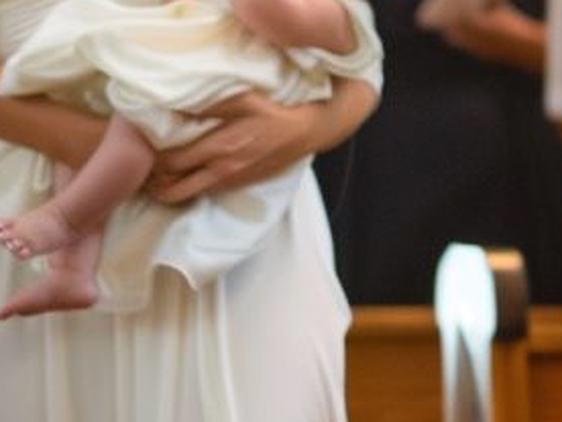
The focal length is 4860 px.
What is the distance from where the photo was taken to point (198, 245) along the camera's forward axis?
492 centimetres

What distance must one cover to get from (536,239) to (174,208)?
148 inches

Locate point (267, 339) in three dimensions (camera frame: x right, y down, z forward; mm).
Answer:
(-14, 132, 5019)

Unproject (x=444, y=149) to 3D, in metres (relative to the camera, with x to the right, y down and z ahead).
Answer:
(0.29, -0.11, 8.50)

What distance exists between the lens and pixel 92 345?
16.6 feet

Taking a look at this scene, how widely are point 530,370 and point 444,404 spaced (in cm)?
56

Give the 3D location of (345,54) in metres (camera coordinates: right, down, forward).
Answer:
(0.07, -0.16, 5.02)

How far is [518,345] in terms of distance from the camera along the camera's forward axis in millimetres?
6021

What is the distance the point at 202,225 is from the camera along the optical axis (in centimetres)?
495

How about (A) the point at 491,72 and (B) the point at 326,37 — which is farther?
(A) the point at 491,72

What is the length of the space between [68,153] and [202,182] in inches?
5.6

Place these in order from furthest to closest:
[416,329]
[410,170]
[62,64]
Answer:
[410,170] → [416,329] → [62,64]

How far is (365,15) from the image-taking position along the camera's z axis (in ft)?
16.5

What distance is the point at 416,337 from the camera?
710 centimetres

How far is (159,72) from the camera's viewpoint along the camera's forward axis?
4.84 meters

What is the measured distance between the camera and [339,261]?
6018 mm

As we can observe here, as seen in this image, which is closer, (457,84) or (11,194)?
(11,194)

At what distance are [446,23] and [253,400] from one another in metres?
3.41

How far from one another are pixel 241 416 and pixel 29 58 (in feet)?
1.40

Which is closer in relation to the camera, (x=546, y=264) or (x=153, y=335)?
(x=153, y=335)

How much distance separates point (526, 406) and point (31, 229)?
1.36 meters

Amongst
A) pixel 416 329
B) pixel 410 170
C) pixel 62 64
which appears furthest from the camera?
pixel 410 170

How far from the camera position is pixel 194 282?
4.91 meters
